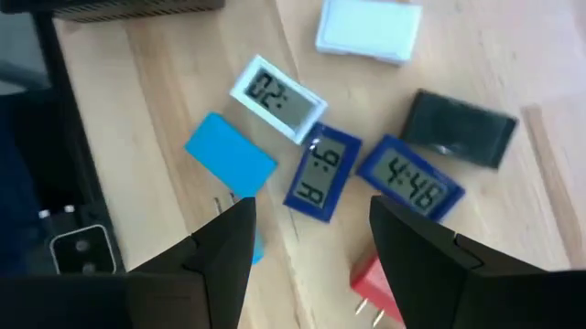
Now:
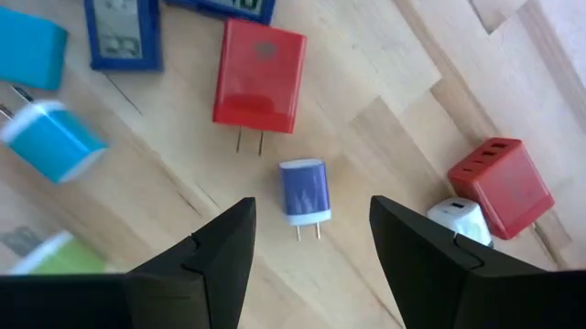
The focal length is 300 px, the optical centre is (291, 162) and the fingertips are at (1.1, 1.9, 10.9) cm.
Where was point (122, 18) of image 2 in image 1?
[320, 176]
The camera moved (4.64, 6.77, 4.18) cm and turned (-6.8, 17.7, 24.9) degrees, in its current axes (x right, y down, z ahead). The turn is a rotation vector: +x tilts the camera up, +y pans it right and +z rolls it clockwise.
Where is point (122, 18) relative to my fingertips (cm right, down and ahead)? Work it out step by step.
Match in image 1: (320, 176)
Lens distortion: small
Without the rotation = (320, 176) rotated by (6.8, -17.7, -24.9) degrees = (225, 148)
Shift in y = 148 − 18 = 130 px
Pixels from centre = 148 − 162 = -14 px
Depth = (focal length × move down − pixels from centre × move ahead) ÷ shift = (300 × 6.77 − (-14) × 4.18) ÷ 130 = (2031 − (-58.52)) ÷ 130 = 2089.52 ÷ 130 = 16.1 cm
Right of the camera ≈ -9.2 cm
Down from the camera ≈ -7.9 cm
From the fingertips = (right, down, depth) − fingertips = (-9.2, -7.9, 16.1) − (1.1, 1.9, 10.9) = (-10.3, -9.8, 5.2) cm
Between the fingers? no
